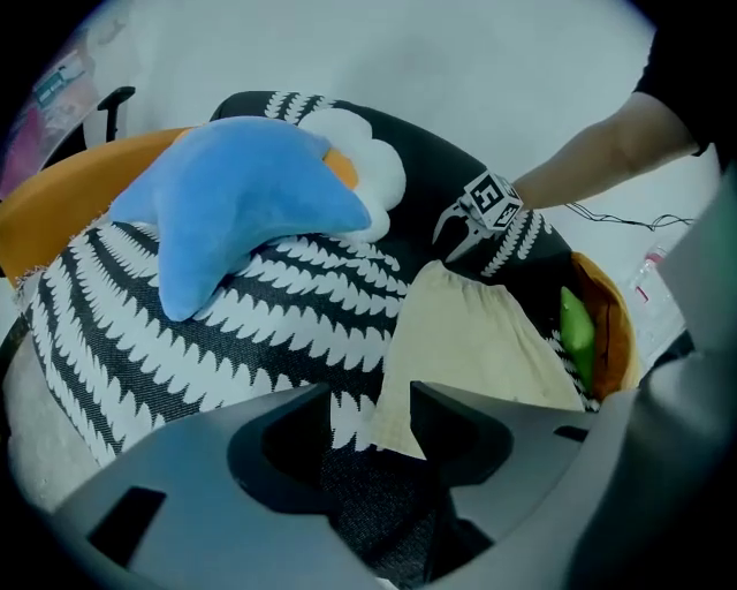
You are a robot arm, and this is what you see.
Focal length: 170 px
What is the depth value of point (313, 206)? (in centimetres) Digits only. Answer: 19
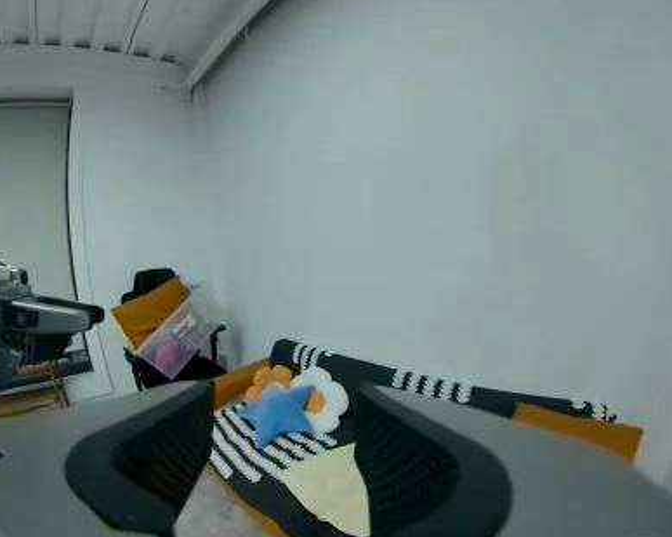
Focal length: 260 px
What is the depth value of point (311, 42)? (in centimetres) Digits only. Answer: 116
